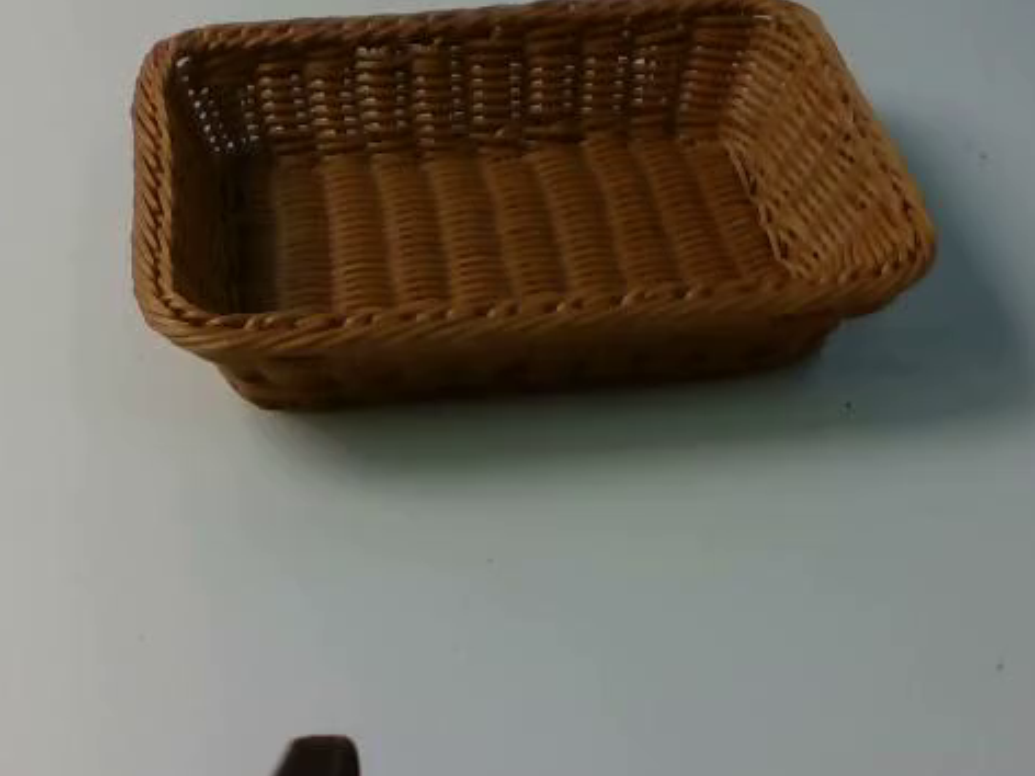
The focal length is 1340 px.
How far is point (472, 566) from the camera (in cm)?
48.3
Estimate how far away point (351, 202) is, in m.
0.602
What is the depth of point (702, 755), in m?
0.436
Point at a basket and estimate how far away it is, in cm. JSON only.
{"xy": [516, 198], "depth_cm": 60.4}
